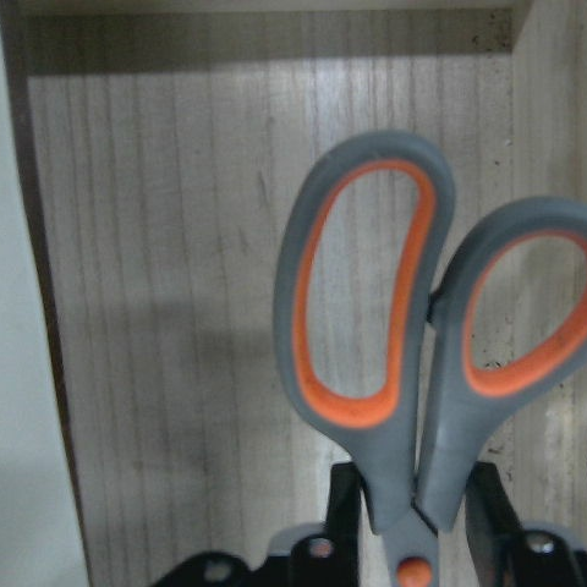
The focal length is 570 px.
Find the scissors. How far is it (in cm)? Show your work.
Location: (412, 502)
Endpoints: (281, 249), (512, 411)
Apparent size = √((512 − 281)² + (411 − 249)²) = 282 px
Physical size ≈ 7.2 cm
Distance = focal length × physical size / apparent size = 570 × 7.2 / 282 = 14.6 cm
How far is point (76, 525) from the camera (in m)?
0.131
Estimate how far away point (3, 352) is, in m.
0.127
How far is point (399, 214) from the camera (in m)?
0.211
